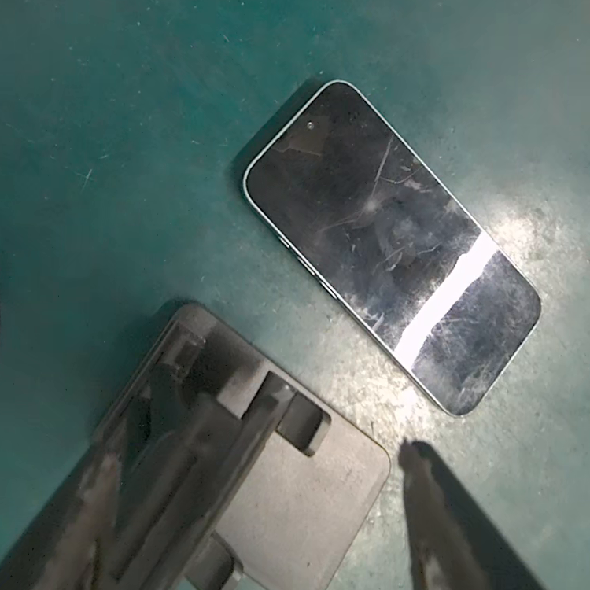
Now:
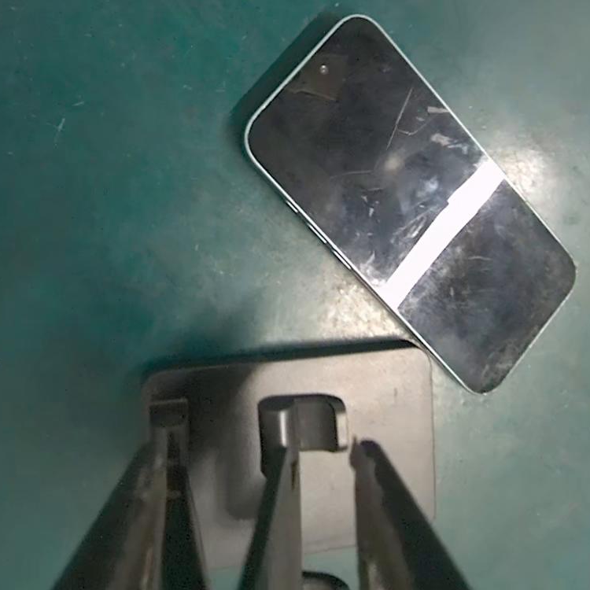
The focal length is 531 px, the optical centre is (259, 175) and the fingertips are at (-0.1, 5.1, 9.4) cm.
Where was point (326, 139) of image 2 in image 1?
[314, 184]
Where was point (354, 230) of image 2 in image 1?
[339, 262]
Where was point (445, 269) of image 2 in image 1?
[421, 299]
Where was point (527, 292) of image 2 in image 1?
[497, 321]
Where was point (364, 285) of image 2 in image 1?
[351, 315]
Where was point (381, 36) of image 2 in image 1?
[359, 98]
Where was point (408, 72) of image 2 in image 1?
[383, 128]
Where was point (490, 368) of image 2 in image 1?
[466, 392]
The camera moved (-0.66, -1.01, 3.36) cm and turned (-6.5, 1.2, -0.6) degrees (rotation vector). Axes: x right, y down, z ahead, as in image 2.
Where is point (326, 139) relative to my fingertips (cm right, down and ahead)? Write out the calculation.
Same point in image 1: (314, 184)
Lens distortion: small
Corrected for the turn = (314, 184) rotated by (6.5, -1.2, 0.6) degrees = (303, 124)
Parallax in x = 303 - 326 = -23 px
Pixels from centre = 303 - 259 = 44 px
Depth = (focal length · move right - pixels from centre · move ahead) / parallax = (531 · (-0.66) - 44 · 3.36) / (-23) = (-350.46 - 147.84) / (-23) = -498.3 / (-23) = 21.7 cm
Right of the camera = (x - centre x) · depth / focal length = (326 - 259) · 21.7 / 531 = 2.7 cm
Down from the camera = (y - centre y) · depth / focal length = (139 - 175) · 21.7 / 531 = -1.5 cm
From the fingertips = (right, down, depth) - fingertips = (2.7, -1.5, 21.7) - (-0.1, 5.1, 9.4) = (2.8, -6.6, 12.3) cm
Is that point where the fingertips would close? no
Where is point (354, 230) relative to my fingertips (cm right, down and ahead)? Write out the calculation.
Same point in image 1: (339, 262)
Lens distortion: small
Corrected for the turn = (339, 262) rotated by (6.5, -1.2, 0.6) degrees = (326, 202)
Parallax in x = 326 - 354 = -28 px
Pixels from centre = 326 - 259 = 67 px
Depth = (focal length · move right - pixels from centre · move ahead) / parallax = (531 · (-0.66) - 67 · 3.36) / (-28) = (-350.46 - 225.12) / (-28) = -575.58 / (-28) = 20.6 cm
Right of the camera = (x - centre x) · depth / focal length = (354 - 259) · 20.6 / 531 = 3.7 cm
Down from the camera = (y - centre y) · depth / focal length = (230 - 175) · 20.6 / 531 = 2.1 cm
From the fingertips = (right, down, depth) - fingertips = (3.7, 2.1, 20.6) - (-0.1, 5.1, 9.4) = (3.8, -3.0, 11.2) cm
Is that point where the fingertips would close? no
